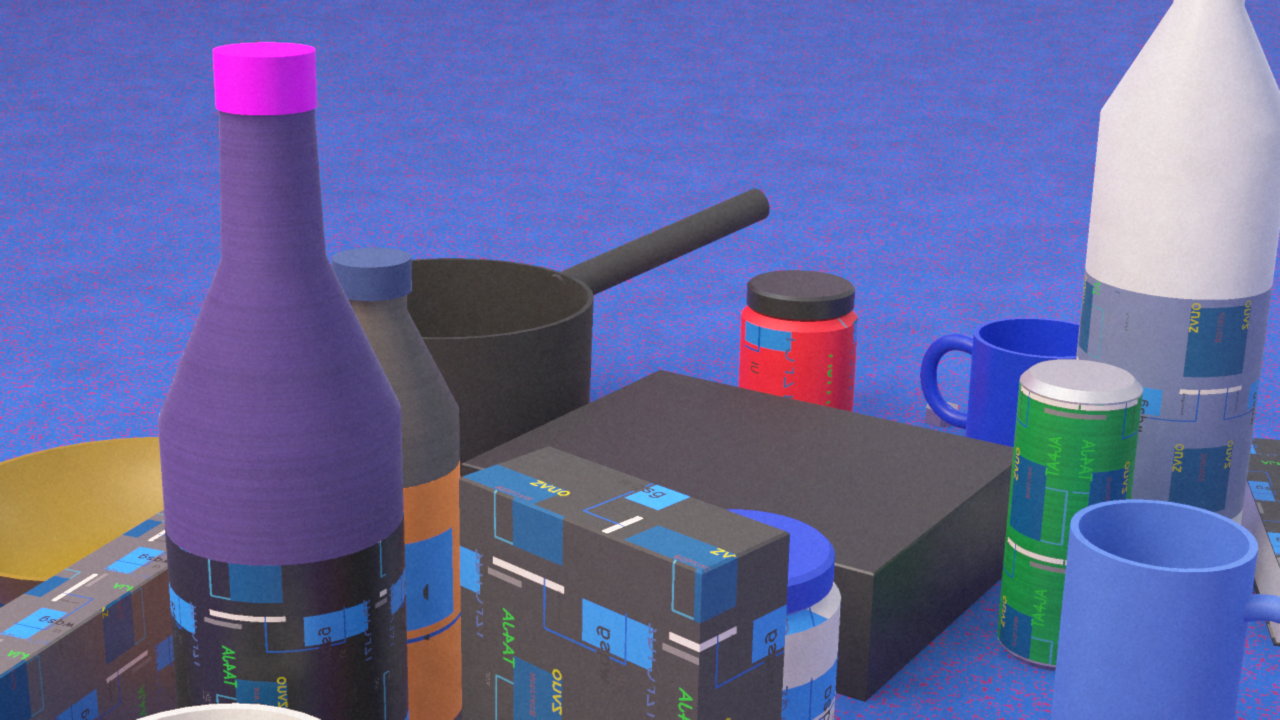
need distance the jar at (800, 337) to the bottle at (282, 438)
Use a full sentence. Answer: A straight line from the jar at (800, 337) to the bottle at (282, 438) would be 54.6 centimeters long.
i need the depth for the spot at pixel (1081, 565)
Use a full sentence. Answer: Seen from the camera, the spot at pixel (1081, 565) lies at a depth of 66.6 centimeters.
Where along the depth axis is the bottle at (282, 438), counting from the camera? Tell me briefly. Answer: The bottle at (282, 438) is at a depth of 53.3 centimeters.
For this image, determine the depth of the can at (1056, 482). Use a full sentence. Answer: From where the picture was taken, the can at (1056, 482) is about 77.7 centimeters away.
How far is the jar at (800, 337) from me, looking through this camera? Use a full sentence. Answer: The estimated depth of the jar at (800, 337) from the camera is 104.0 centimeters.
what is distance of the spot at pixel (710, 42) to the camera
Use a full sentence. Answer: In this image, the depth of the spot at pixel (710, 42) is roughly 274.8 centimeters.
